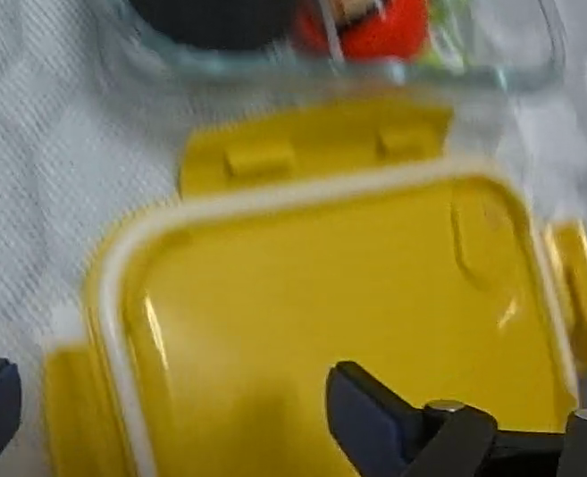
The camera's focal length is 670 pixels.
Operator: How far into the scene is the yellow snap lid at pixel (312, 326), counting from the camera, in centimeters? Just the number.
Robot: 22.1
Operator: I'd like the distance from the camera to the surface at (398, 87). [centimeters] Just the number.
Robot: 24.7
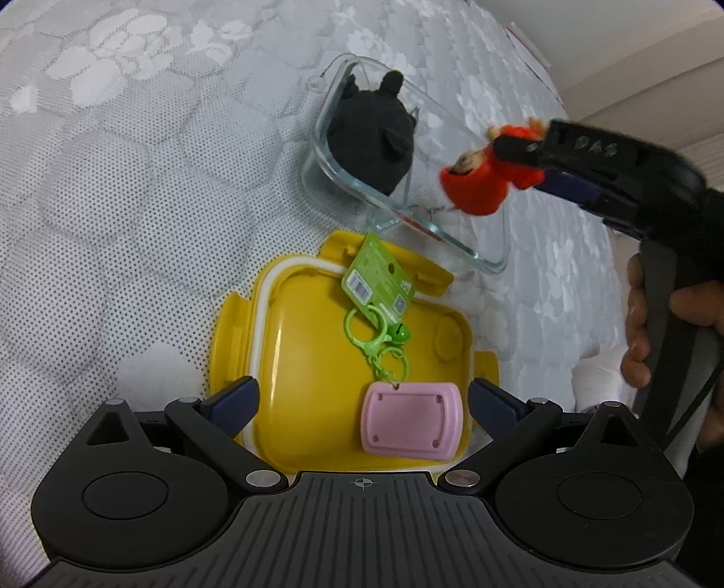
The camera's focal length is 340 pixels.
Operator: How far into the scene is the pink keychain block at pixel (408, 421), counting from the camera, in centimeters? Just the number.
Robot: 18.3
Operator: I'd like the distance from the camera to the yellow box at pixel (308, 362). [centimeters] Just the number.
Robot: 19.5
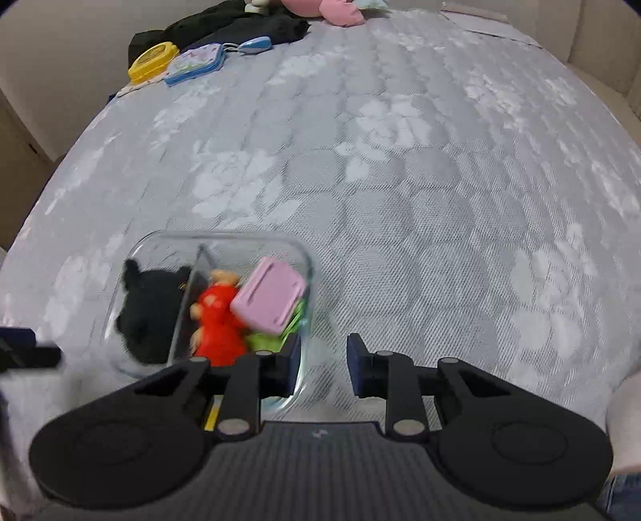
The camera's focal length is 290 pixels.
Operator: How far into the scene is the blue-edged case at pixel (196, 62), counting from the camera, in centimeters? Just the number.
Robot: 53.0
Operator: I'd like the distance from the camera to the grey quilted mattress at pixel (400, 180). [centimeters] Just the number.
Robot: 32.1
